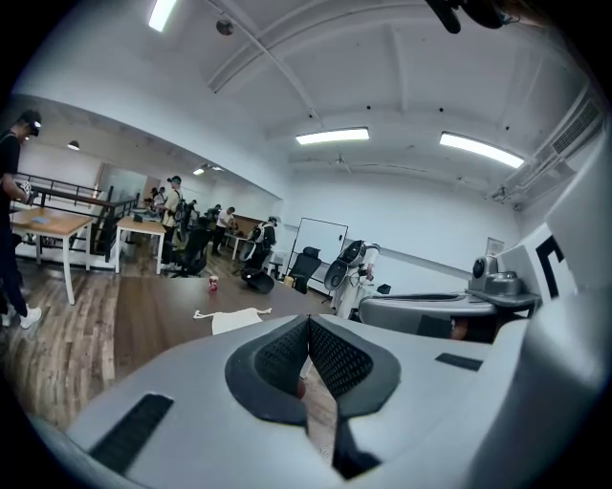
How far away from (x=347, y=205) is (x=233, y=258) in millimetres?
3537

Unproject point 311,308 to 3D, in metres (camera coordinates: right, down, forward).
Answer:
(0.031, 0.460, 0.969)

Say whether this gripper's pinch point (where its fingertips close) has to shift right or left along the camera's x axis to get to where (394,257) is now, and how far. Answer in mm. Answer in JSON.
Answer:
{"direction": "right", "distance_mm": 1739}

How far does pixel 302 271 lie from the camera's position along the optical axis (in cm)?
228.0

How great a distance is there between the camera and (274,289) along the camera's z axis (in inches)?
44.59

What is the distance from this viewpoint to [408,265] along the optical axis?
2460mm

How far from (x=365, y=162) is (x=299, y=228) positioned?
2.12m

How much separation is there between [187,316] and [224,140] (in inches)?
118.55

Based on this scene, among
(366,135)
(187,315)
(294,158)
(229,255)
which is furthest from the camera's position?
(229,255)

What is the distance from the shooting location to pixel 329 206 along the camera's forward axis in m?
3.37

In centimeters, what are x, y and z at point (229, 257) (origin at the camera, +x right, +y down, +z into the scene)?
(-240.2, 40.6, 412.6)

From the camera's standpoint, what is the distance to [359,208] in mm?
3014

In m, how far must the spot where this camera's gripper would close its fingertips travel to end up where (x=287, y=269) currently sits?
3.68

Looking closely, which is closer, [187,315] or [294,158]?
[187,315]

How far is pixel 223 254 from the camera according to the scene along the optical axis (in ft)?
13.79

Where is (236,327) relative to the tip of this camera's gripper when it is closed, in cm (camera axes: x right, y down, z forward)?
(-31.5, 31.1, 43.5)

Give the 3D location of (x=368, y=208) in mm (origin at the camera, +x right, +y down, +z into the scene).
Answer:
(1329, -769, 2912)

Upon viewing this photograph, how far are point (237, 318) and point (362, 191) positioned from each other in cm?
325.7

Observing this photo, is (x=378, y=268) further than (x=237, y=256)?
No

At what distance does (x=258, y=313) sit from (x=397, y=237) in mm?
2828

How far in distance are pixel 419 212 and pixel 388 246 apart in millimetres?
943

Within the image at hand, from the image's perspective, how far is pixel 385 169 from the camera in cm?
263.0

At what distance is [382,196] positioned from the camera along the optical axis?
277.8 centimetres

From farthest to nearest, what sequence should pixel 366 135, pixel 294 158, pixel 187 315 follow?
1. pixel 294 158
2. pixel 366 135
3. pixel 187 315

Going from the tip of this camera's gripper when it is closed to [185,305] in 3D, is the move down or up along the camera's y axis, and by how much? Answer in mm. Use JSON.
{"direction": "down", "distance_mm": 245}

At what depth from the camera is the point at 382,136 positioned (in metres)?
2.01

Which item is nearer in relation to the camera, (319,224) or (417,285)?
(417,285)
